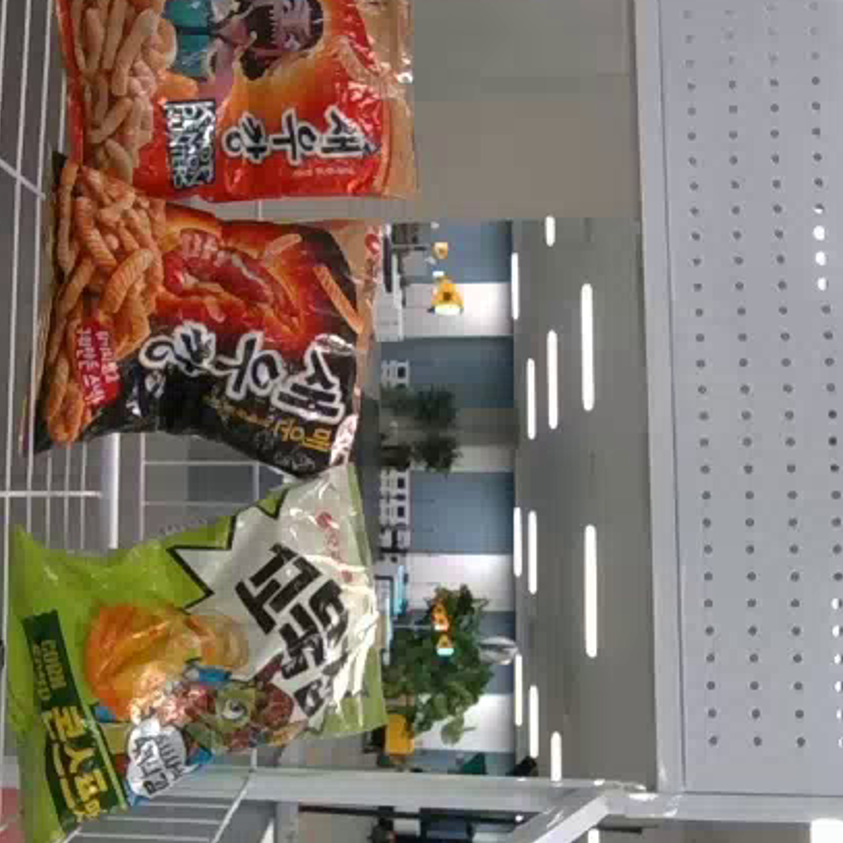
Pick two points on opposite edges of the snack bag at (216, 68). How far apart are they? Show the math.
True size: about 20.0 cm
Opposite edges: (69, 68), (409, 68)
Apparent size = 409 - 69 = 340 px
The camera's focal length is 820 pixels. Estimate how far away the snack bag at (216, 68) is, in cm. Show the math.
Depth = focal length * true size / apparent size = 820 * 20.0 / 340 = 48.2 cm
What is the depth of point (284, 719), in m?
0.442
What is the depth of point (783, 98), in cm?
50.6
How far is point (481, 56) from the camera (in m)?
1.552
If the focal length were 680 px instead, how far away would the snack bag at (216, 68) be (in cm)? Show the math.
Depth = focal length * true size / apparent size = 680 * 20.0 / 340 = 40.0 cm
